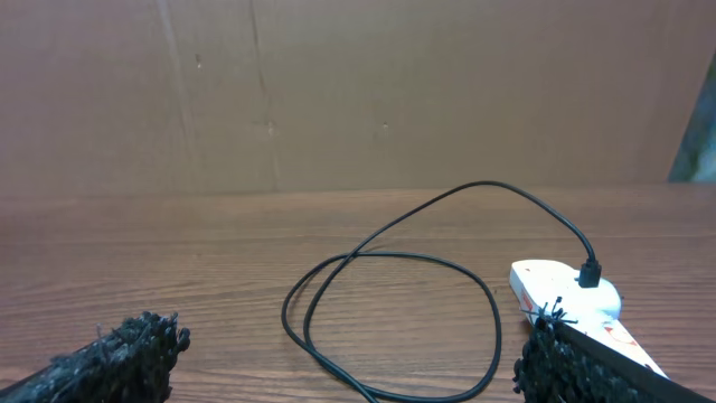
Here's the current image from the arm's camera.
From the black plug at pixel <590, 273>, is the gripper toward the left or right edge of the image? Format: JSON Answer: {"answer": "left"}
If the goal is to move the gripper toward the white power strip at pixel <543, 279>, is the correct sideways direction left or right? Format: JSON Answer: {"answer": "right"}
Can you tell me whether moving the gripper 0.3 m forward would bring its fingertips beyond the black plug at pixel <590, 273>? Format: JSON Answer: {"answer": true}
